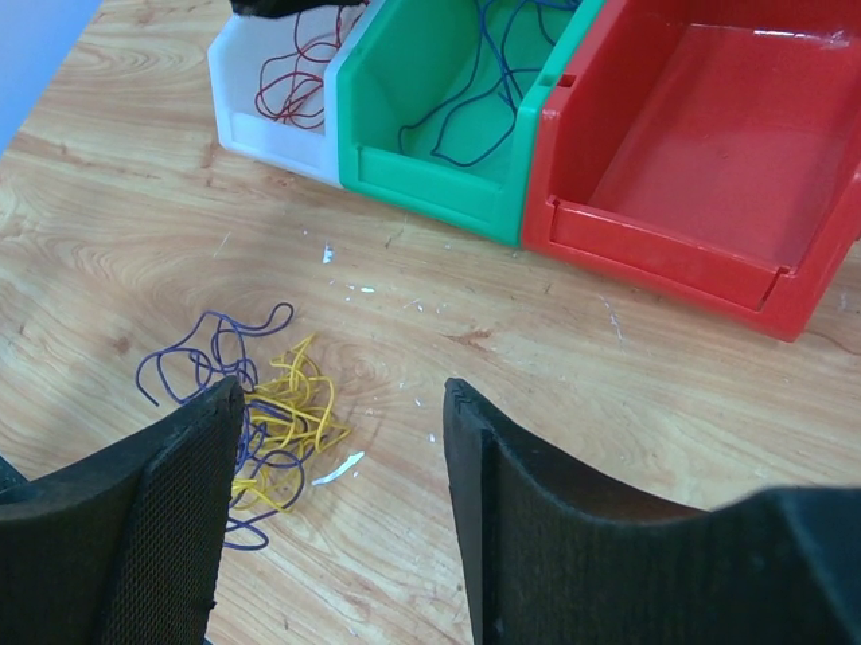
- Direction check: does moving the red plastic bin at (731, 135) to the green plastic bin at (406, 70) mean going left or right in the image?
- left
- Would a person carrying the white plastic bin at (256, 39) over to the green plastic bin at (406, 70) have to move it toward the right or the left side of the photo?
- right
- Determine whether a 10 cm forward translation of the gripper moves the fingertips beyond the point level with the green plastic bin at (406, 70).
- no
- Would the fingertips move past the white plastic bin at (256, 39) with the gripper advancing 24 cm?
- no
